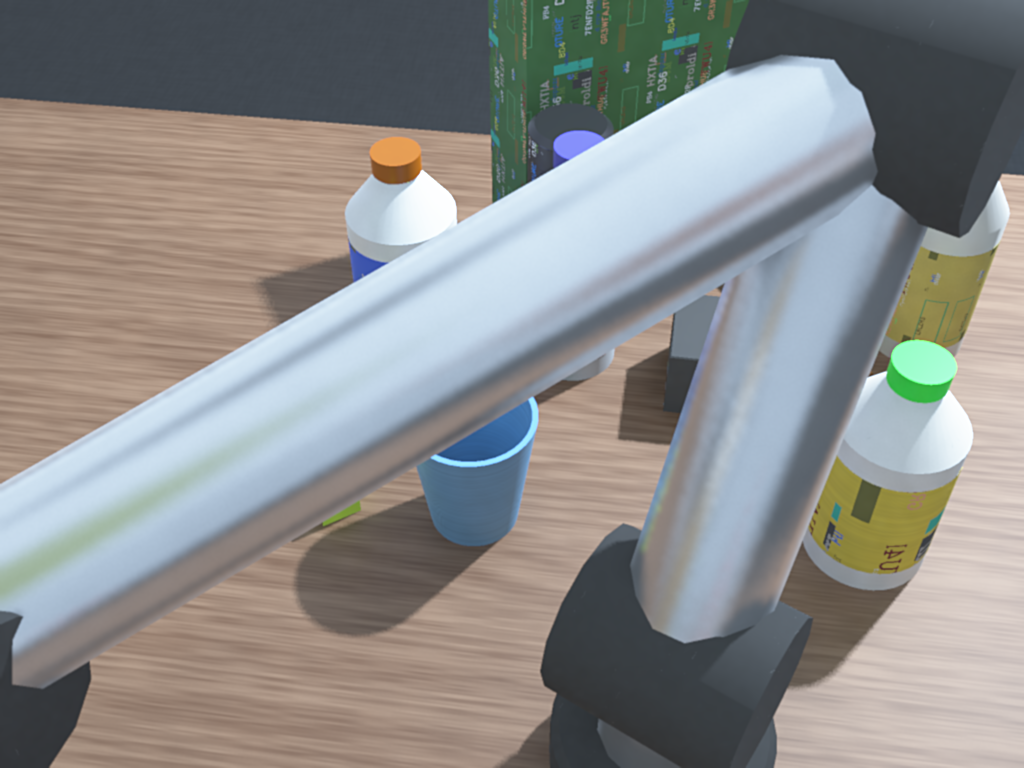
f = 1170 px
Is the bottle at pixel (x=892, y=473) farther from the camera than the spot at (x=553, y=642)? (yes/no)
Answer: Yes.
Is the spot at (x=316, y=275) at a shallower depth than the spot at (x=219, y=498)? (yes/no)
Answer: No.
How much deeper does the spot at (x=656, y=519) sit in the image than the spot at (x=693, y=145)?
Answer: I'd say 98 mm.
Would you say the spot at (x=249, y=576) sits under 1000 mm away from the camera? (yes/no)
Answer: Yes.
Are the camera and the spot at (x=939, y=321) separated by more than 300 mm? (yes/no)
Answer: Yes.
